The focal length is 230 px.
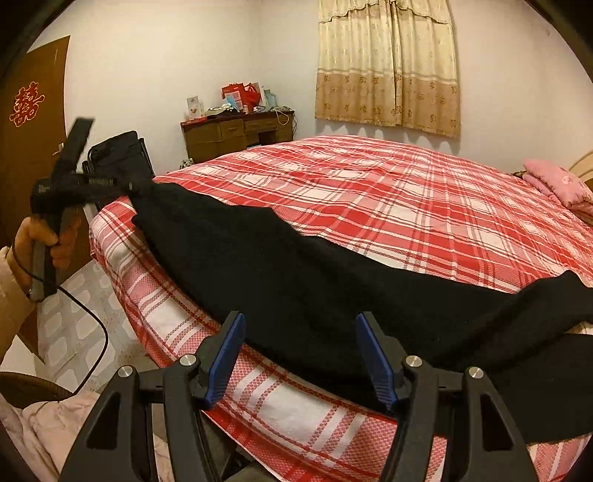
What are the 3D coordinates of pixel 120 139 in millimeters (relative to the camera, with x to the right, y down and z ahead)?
(-1585, -1018, 1338)

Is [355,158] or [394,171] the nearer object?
[394,171]

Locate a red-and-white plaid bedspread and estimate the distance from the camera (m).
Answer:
(408, 193), 0.426 m

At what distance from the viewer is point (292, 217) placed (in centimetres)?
33.3

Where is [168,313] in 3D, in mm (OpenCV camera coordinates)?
(-141, 64, 209)

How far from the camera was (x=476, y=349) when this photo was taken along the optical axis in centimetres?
13.6

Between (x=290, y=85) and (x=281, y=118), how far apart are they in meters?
0.56

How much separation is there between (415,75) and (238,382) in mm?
2561

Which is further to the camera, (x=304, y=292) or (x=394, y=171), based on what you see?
(x=394, y=171)

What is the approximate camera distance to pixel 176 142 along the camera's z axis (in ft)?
6.25

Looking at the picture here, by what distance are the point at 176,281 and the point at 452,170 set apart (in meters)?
0.93

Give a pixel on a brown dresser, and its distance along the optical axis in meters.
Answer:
(237, 134), 1.867 meters

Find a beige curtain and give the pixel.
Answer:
[389, 67]

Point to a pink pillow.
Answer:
(556, 182)

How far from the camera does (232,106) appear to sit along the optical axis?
202.6 centimetres

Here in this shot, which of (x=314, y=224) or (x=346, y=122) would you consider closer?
(x=314, y=224)

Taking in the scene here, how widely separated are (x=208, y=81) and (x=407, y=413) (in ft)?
9.58

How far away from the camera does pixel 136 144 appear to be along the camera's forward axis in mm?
1476

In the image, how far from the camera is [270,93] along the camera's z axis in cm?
237.8

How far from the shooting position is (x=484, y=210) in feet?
1.21

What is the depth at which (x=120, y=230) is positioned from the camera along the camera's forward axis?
30.8 cm
